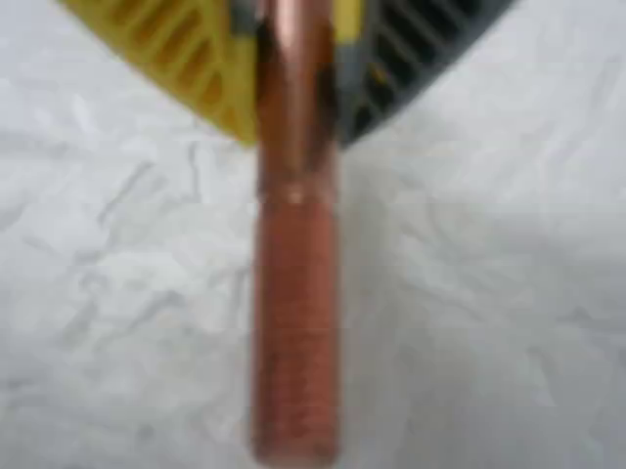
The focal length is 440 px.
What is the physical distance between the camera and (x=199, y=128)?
5.49 inches

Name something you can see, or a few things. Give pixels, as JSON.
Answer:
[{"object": "bolt", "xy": [294, 294]}]

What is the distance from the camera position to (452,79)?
0.421ft
